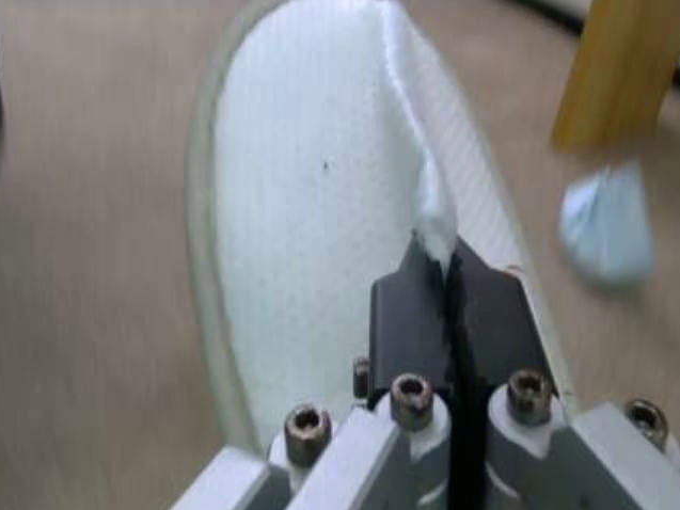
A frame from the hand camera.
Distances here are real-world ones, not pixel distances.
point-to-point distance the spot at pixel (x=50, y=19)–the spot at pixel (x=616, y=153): 34.9 inches
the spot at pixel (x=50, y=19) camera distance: 31.3 inches
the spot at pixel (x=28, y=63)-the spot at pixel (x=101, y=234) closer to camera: the spot at pixel (x=101, y=234)
